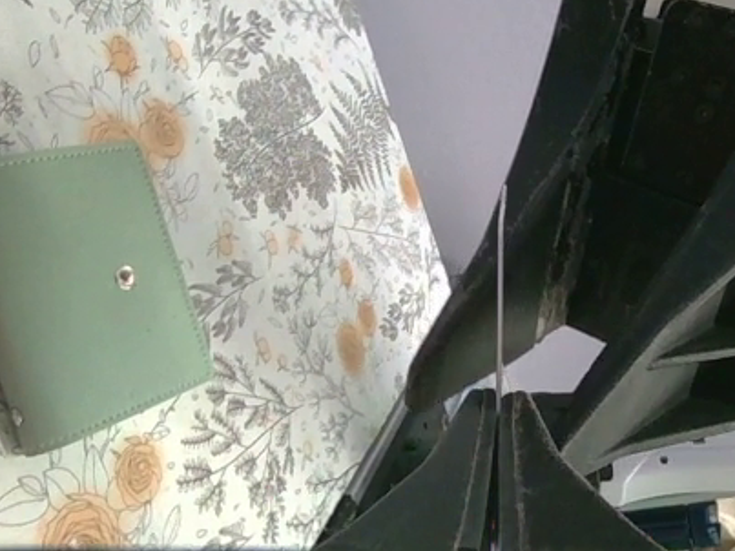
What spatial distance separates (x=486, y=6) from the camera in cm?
72.2

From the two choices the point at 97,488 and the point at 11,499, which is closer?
the point at 11,499

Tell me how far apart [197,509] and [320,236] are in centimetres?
22.1

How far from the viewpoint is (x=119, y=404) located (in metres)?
0.318

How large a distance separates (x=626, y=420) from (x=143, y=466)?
0.248 m

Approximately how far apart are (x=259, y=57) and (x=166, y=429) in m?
0.262

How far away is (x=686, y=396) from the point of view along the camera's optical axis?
19.7cm

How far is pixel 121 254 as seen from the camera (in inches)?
12.93

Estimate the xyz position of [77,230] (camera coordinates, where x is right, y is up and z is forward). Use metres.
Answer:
(-0.106, 0.016, 0.317)

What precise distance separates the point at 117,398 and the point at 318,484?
0.194 m

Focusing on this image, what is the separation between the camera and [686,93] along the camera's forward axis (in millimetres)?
199

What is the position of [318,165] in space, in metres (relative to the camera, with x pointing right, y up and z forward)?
(-0.032, 0.078, 0.573)

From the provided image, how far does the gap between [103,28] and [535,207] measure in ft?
0.927

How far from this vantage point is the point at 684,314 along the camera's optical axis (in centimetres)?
16.6

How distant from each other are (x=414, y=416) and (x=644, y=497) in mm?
189

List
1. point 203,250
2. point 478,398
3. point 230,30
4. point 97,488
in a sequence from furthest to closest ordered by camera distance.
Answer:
point 230,30
point 203,250
point 97,488
point 478,398

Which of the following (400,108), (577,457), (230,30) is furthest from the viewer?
(400,108)

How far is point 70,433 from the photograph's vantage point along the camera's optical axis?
0.998ft

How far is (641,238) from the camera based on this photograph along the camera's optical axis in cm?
21.6

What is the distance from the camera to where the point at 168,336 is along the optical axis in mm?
337

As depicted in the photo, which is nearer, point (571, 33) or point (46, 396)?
point (571, 33)

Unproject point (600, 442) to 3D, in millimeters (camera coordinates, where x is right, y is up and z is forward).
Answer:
(52, -37, 168)

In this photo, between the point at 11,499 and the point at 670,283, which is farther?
the point at 11,499
